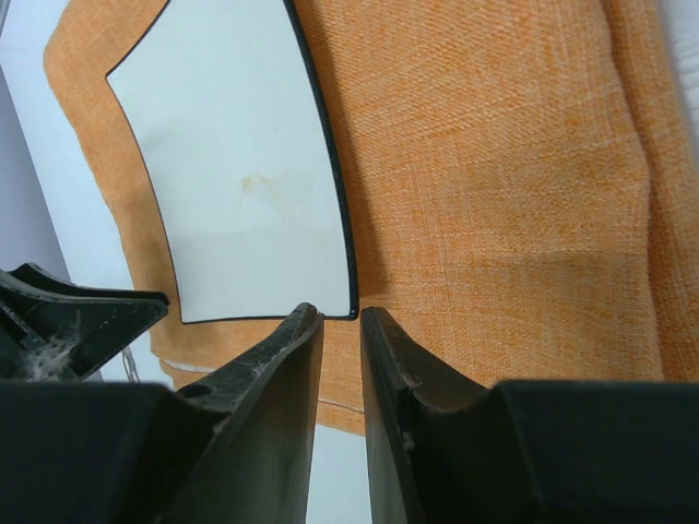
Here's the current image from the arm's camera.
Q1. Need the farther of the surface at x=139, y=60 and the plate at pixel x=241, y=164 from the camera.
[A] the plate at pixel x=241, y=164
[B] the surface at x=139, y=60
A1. B

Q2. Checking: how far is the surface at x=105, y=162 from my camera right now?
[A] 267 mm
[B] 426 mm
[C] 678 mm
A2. B

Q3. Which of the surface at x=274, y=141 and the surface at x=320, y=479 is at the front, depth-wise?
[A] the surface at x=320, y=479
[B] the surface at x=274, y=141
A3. B

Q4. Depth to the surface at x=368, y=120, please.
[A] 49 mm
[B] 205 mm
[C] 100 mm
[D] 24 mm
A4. B

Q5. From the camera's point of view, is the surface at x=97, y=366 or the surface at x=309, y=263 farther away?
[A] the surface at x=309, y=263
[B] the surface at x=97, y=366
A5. B

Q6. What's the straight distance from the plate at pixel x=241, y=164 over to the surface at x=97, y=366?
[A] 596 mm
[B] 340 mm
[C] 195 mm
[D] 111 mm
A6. C

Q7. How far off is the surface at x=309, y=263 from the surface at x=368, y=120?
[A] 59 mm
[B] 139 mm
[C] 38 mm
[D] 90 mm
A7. D

